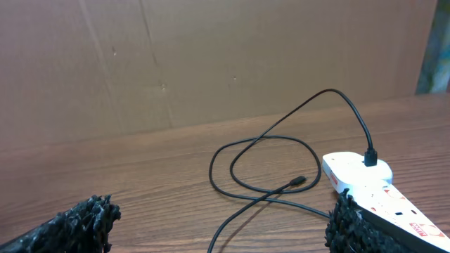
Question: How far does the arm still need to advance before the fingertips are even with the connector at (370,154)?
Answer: Approx. 17.0 cm.

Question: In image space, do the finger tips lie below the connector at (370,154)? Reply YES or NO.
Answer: YES.

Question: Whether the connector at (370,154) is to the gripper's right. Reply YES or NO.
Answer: YES.

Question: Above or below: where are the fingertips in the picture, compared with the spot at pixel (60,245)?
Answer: Above.

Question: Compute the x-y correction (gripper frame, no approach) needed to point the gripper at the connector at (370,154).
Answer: 18.2 cm to the right; 7.9 cm down.

